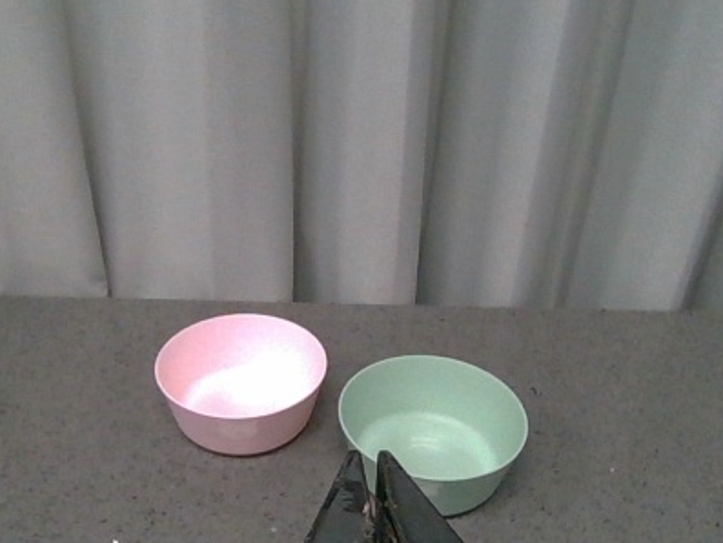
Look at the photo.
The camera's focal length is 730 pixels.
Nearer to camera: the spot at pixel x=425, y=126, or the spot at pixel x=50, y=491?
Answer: the spot at pixel x=50, y=491
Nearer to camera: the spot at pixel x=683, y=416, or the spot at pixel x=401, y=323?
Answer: the spot at pixel x=683, y=416
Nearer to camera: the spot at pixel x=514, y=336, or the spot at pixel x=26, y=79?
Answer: the spot at pixel x=26, y=79
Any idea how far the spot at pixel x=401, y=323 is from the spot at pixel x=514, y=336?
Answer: 9.6cm
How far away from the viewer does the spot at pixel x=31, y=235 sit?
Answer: 61.0cm
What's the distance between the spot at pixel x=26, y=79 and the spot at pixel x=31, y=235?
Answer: 14.1cm
